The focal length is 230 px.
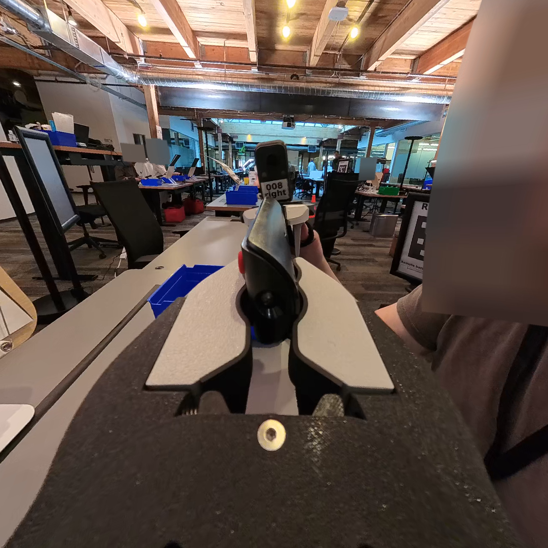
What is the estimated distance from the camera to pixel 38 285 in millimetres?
2156

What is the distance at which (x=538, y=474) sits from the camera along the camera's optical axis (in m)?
0.233

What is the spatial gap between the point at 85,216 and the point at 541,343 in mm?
3475

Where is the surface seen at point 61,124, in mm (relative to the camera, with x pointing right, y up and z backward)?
(-1655, 1168, -1791)

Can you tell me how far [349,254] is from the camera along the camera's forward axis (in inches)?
130.62

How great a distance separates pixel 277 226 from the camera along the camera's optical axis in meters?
0.114

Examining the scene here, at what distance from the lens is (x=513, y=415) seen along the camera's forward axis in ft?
0.857

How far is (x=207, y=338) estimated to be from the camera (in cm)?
7.6

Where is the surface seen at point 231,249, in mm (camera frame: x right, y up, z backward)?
(-223, 133, -1220)

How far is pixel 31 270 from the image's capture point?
243.6cm

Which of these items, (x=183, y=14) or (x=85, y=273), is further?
(x=183, y=14)

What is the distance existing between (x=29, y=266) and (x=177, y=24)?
4.248 meters

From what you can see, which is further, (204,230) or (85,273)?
(85,273)

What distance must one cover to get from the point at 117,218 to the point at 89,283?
135.8cm

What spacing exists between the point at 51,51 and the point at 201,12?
129.75 inches

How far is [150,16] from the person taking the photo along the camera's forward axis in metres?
4.112

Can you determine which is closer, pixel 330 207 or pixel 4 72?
pixel 330 207
